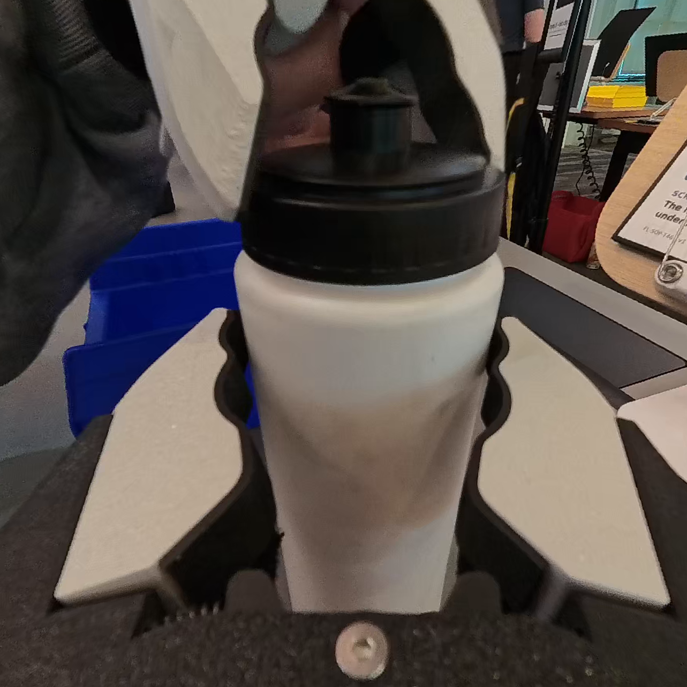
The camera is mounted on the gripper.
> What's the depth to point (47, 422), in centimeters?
approx. 34.1 centimeters
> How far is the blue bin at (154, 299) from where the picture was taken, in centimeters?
approx. 43.8 centimeters
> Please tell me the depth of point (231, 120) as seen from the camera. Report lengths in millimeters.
approx. 84 millimeters
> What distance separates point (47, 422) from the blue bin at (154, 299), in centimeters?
approx. 14.7 centimeters
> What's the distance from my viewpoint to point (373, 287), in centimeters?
approx. 9.2 centimeters
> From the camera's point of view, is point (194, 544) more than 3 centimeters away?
yes
